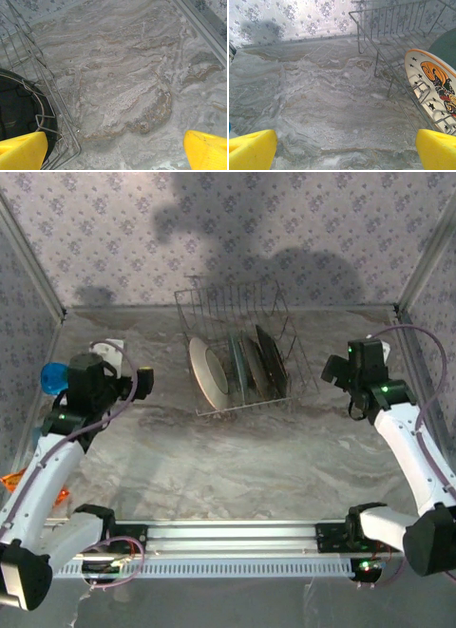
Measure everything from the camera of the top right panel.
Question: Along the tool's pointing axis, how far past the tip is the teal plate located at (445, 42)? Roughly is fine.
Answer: 8 inches.

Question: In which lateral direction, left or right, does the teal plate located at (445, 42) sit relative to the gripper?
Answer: Right.

